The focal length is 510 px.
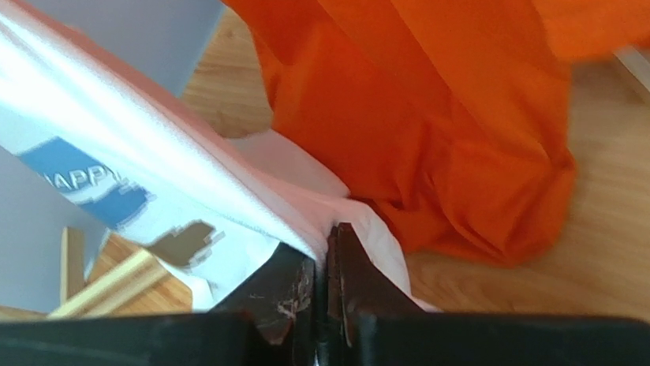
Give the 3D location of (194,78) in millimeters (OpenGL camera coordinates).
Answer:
(-168, 135, -655)

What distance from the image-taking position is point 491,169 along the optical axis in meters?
0.347

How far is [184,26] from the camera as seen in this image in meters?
0.710

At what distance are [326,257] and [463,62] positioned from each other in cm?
18.6

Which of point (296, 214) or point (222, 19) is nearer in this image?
point (296, 214)

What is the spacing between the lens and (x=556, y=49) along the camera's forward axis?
0.207 metres

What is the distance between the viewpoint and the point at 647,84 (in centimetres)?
32.2

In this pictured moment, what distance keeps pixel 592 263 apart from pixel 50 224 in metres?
0.609

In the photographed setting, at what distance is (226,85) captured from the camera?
609mm

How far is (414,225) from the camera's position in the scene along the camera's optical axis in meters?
0.378

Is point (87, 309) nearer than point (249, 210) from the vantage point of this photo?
No

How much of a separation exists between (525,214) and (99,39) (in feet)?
1.800

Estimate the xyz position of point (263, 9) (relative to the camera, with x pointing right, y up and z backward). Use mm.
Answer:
(-46, 131, -382)

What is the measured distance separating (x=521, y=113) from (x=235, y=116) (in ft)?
1.149

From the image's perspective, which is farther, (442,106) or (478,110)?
(442,106)

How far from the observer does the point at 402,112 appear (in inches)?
15.73

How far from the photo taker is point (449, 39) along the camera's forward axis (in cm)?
25.4
